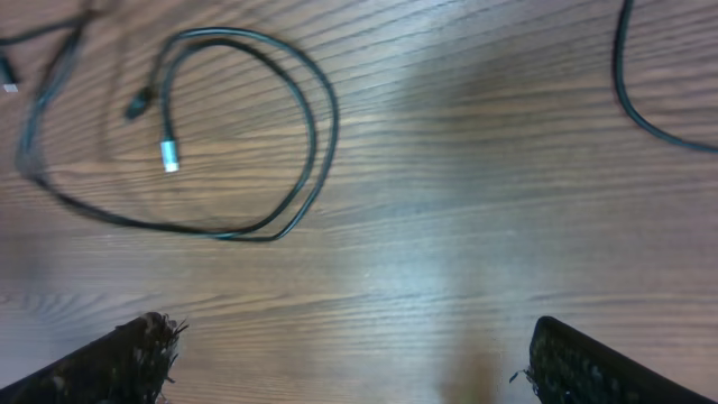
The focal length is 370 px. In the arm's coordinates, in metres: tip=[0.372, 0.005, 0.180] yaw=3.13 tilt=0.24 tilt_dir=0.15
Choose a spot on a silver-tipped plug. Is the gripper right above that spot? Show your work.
Silver-tipped plug: pixel (171, 162)
Where the gripper would land: (419, 132)
Gap right in the image: about -0.215 m
Gap up in the image: about -0.040 m
Image right, in the arm's axes = (cos(yaw), sin(yaw)) = (cos(3.13), sin(3.13)) = (-1.000, 0.012)
Image up, in the arm's axes = (-sin(yaw), cos(yaw)) = (-0.012, -1.000)
Move = gap right * image right + gap up * image up = -0.215 * (-1.000, 0.012) + (-0.040) * (-0.012, -1.000) = (0.215, 0.037) m
New position = tip + move = (0.372, 0.005) + (0.215, 0.037) = (0.587, 0.042) m
Length of the move = sqrt(0.215^2 + 0.037^2) = 0.218 m
Lined up (within 0.02 m)? 0.218 >= 0.02, so no
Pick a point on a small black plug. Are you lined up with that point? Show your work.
Small black plug: pixel (140, 101)
Where the gripper would land: (419, 132)
Gap right in the image: about -0.236 m
Gap up in the image: about 0.011 m
Image right, in the arm's axes = (cos(yaw), sin(yaw)) = (cos(3.13), sin(3.13)) = (-1.000, 0.012)
Image up, in the arm's axes = (-sin(yaw), cos(yaw)) = (-0.012, -1.000)
Move = gap right * image right + gap up * image up = -0.236 * (-1.000, 0.012) + 0.011 * (-0.012, -1.000) = (0.236, -0.014) m
New position = tip + move = (0.372, 0.005) + (0.236, -0.014) = (0.608, -0.009) m
Length of the move = sqrt(0.236^2 + (-0.014)^2) = 0.236 m
Lined up (within 0.02 m)? 0.236 >= 0.02, so no
